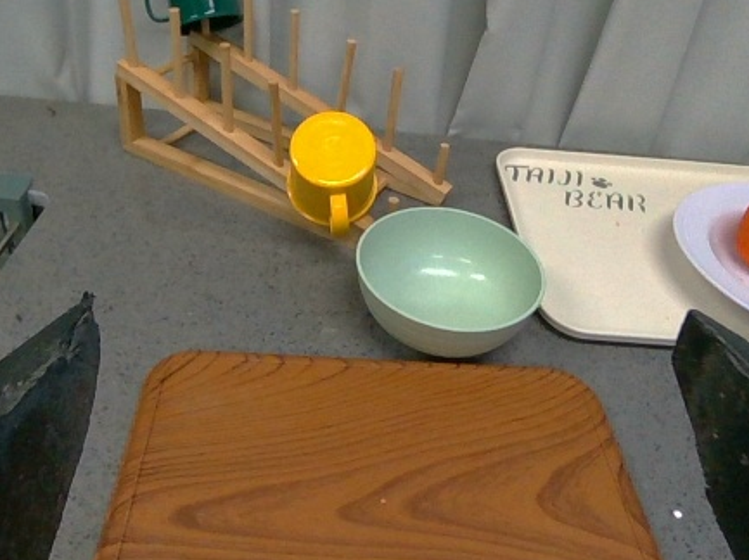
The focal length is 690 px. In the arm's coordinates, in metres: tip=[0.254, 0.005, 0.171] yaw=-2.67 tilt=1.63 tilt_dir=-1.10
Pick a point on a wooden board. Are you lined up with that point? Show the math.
Wooden board: at (371, 488)
Spot straight below the gripper: below the picture
Gap right in the picture ≈ 0.027 m
Gap up in the picture ≈ 0.196 m
Picture right, in the arm's axes = (cos(yaw), sin(yaw)) = (cos(-2.67), sin(-2.67)) = (-0.891, -0.454)
Picture up, in the arm's axes = (-sin(yaw), cos(yaw)) = (0.454, -0.891)
Move = gap right * picture right + gap up * picture up = 0.027 * (-0.891, -0.454) + 0.196 * (0.454, -0.891) = (0.065, -0.187) m
New position = tip + move = (0.254, 0.005) + (0.065, -0.187) = (0.319, -0.182) m
Length of the move = sqrt(0.065^2 + (-0.187)^2) = 0.198 m
Lined up (within 0.02 m)? 0.198 >= 0.02, so no
